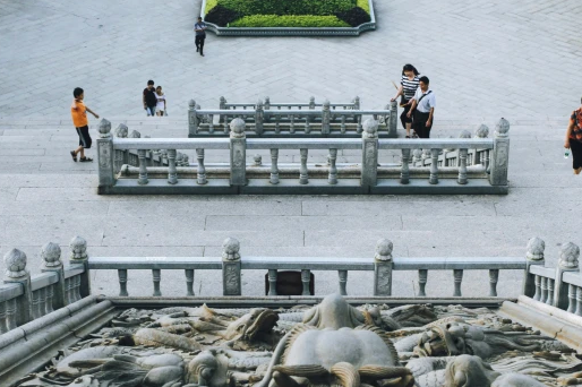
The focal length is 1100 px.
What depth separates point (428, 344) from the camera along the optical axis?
36.7 ft

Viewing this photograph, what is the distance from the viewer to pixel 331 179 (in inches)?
734

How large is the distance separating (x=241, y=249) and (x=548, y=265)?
4.44m

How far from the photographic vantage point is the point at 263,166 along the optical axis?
19.3 metres

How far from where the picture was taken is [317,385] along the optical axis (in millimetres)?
9092

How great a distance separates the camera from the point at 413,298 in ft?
45.2

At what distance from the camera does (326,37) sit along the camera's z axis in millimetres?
36246

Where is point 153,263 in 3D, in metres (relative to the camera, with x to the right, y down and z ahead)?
(-1.76, 0.89, 14.07)

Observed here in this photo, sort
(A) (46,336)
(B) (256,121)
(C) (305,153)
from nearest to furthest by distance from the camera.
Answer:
1. (A) (46,336)
2. (C) (305,153)
3. (B) (256,121)

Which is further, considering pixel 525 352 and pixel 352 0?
pixel 352 0

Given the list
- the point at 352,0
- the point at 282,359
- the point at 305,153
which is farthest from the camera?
the point at 352,0

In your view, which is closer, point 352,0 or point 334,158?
point 334,158

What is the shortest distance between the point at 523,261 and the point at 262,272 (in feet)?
12.4

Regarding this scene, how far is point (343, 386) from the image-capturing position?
899 centimetres

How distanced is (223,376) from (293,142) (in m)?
8.37

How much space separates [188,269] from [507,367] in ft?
15.8

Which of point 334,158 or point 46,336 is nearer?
point 46,336

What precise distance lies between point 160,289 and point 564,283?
5183 mm

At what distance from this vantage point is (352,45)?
116ft

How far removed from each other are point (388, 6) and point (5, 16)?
1338 cm

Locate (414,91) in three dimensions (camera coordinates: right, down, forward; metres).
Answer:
(2.44, -2.01, 21.53)

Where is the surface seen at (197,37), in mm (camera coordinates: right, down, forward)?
(-2906, -4843, 34096)

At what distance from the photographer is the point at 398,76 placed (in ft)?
108
